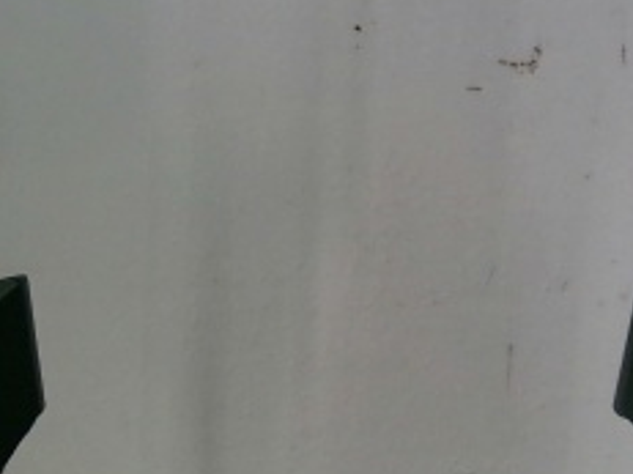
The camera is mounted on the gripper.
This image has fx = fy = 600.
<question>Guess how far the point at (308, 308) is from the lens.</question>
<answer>187 millimetres</answer>
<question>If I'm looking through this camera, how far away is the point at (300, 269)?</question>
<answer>187 millimetres</answer>
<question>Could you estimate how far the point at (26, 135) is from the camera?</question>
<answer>172 millimetres</answer>
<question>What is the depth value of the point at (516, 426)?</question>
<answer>200 millimetres</answer>
